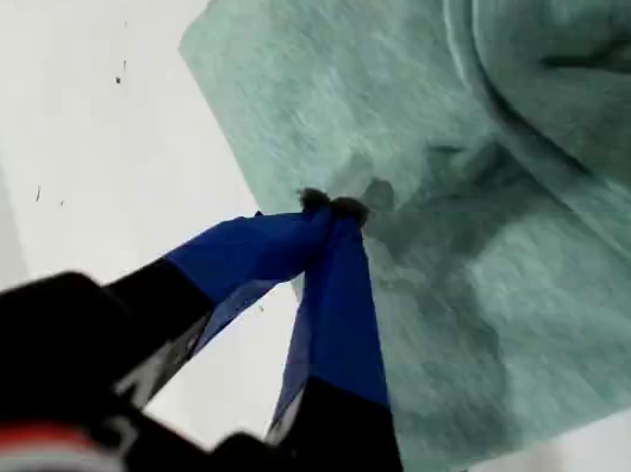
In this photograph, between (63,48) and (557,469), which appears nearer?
(557,469)

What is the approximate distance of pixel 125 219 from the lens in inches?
10.62

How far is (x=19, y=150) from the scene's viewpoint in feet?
1.033

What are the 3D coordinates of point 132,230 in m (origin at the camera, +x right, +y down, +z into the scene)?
(-0.083, -0.003, 0.267)

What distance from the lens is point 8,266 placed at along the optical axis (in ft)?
1.074

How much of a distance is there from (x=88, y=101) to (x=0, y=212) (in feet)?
0.324

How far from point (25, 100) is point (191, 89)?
0.401 ft

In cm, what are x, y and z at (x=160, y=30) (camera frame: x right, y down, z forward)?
(-6.4, -8.5, 24.5)

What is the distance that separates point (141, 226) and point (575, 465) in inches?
7.65

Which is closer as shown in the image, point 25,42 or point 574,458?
point 574,458

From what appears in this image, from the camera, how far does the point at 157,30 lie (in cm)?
24.6

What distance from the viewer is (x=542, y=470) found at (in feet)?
0.571

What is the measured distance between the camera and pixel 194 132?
24.0 centimetres

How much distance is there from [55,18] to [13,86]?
5.0 cm

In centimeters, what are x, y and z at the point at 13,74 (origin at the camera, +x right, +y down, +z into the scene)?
(-15.9, -8.5, 31.2)

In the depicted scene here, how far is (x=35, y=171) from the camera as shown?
30.7 cm

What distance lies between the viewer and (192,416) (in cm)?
25.3

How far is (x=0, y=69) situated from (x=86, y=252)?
0.117 m

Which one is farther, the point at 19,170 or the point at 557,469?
the point at 19,170

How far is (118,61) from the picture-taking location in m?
0.263

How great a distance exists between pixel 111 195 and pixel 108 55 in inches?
2.48
